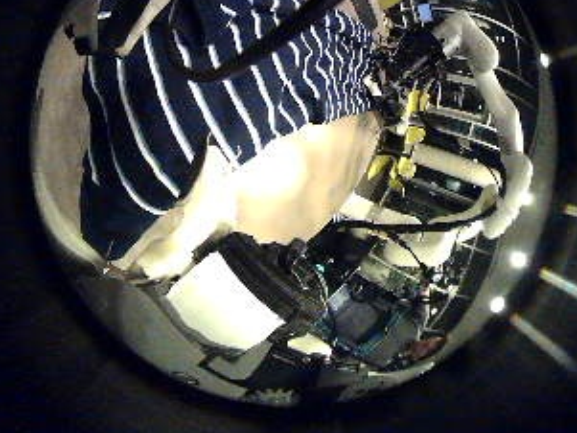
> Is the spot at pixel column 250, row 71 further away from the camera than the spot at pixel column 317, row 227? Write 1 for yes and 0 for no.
0
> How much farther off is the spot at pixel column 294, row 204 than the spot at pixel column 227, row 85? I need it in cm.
~20.5 centimeters
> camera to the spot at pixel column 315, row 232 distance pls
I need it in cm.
~42.1 centimeters
